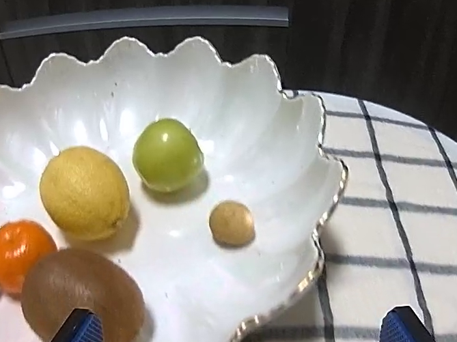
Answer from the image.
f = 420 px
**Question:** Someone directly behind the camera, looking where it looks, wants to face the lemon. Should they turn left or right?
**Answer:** Left.

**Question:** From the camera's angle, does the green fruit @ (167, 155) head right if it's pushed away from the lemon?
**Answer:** Yes.

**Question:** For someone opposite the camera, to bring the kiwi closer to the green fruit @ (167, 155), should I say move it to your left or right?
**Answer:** Left.

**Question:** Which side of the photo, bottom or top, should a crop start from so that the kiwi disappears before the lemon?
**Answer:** Bottom.

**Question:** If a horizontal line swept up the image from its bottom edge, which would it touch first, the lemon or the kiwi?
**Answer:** The kiwi.

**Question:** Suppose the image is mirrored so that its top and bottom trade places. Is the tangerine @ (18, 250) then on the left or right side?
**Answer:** Left.

